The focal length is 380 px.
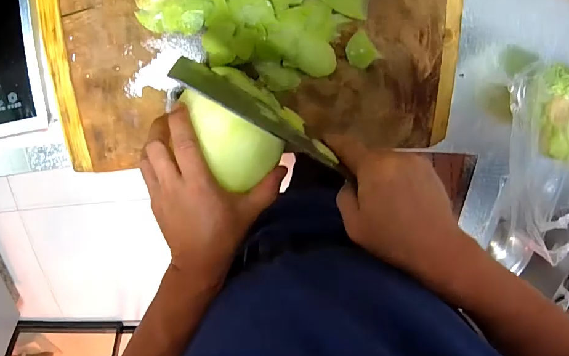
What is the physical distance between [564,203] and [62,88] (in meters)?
0.631

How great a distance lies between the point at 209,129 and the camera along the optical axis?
33.1 centimetres

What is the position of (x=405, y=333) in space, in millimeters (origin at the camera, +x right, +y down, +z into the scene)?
(78, 96, 215)

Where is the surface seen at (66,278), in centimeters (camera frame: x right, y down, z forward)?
(-109.2, 46.6, 161.7)

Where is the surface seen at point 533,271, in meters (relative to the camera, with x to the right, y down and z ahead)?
(0.679, 0.222, 0.841)

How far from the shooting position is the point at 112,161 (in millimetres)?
434

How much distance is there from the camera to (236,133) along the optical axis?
33.5 cm

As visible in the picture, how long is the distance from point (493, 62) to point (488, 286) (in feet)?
1.260

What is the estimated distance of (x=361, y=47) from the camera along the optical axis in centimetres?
41.5

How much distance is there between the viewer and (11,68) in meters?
0.377

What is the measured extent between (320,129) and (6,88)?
41.3 centimetres

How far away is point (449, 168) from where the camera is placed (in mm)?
718

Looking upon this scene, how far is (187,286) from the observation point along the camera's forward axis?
33.1cm

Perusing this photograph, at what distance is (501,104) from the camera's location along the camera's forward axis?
538 mm

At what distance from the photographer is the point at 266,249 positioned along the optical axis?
36.0 centimetres

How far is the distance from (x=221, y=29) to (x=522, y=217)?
445 millimetres
